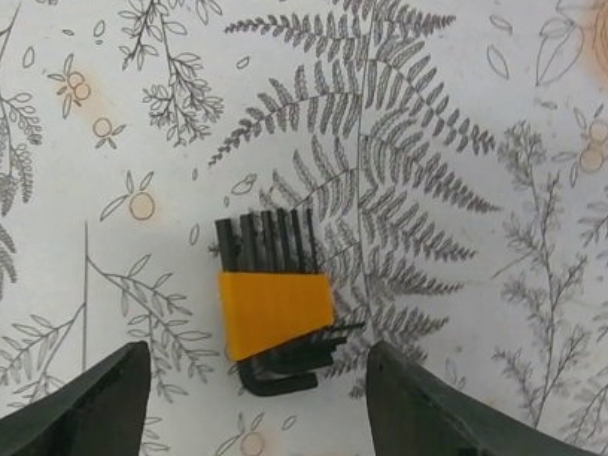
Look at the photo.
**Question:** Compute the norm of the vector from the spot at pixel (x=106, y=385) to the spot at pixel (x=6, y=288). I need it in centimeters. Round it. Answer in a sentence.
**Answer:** The real-world distance between the spot at pixel (x=106, y=385) and the spot at pixel (x=6, y=288) is approximately 9 cm.

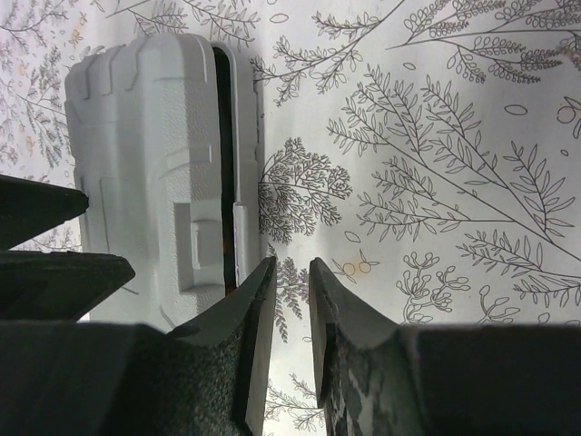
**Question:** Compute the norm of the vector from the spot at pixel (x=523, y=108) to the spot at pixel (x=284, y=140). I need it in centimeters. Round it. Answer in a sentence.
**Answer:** The real-world distance between the spot at pixel (x=523, y=108) and the spot at pixel (x=284, y=140) is approximately 11 cm.

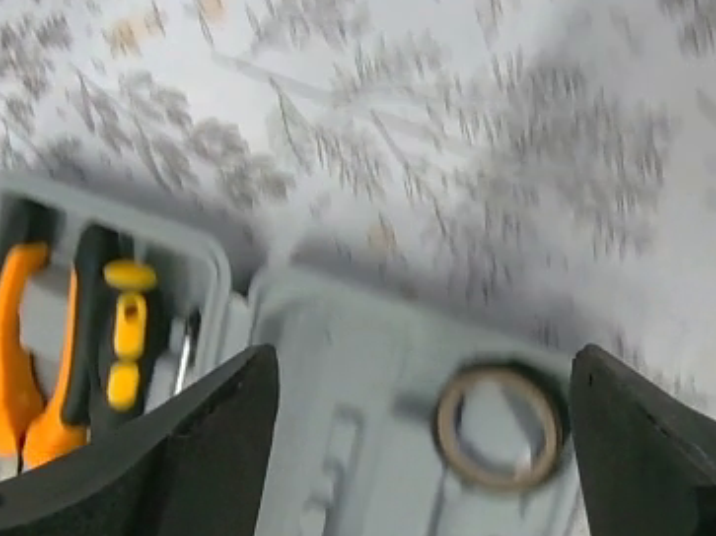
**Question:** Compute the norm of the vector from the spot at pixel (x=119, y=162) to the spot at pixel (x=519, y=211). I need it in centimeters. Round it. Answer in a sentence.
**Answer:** The real-world distance between the spot at pixel (x=119, y=162) and the spot at pixel (x=519, y=211) is approximately 16 cm.

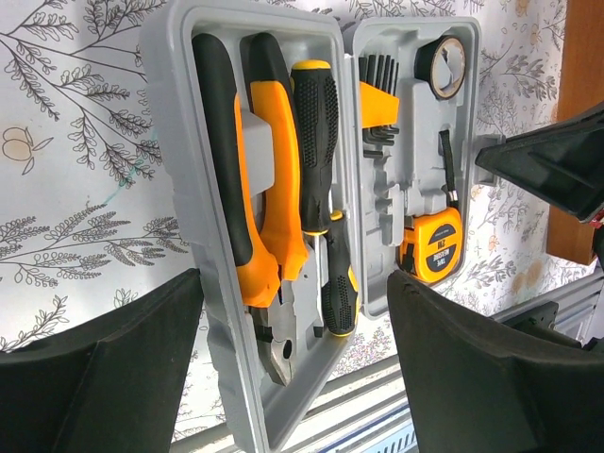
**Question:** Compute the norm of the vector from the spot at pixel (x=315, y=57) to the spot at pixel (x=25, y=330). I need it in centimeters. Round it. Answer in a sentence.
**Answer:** The real-world distance between the spot at pixel (x=315, y=57) and the spot at pixel (x=25, y=330) is approximately 19 cm.

